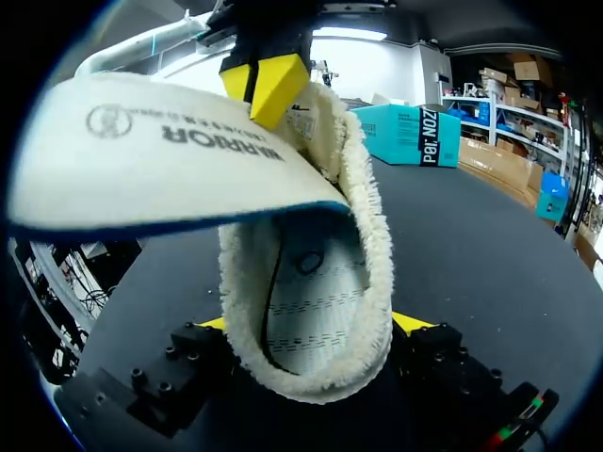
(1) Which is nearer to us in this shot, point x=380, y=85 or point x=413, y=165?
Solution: point x=413, y=165
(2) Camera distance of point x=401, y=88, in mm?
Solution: approx. 2705mm
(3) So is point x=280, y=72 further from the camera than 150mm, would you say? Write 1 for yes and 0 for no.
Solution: 0
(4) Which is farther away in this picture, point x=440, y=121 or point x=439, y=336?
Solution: point x=440, y=121
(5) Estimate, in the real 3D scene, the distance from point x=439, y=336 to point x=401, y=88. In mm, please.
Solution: approx. 4303mm
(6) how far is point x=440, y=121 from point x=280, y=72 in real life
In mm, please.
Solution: approx. 483mm
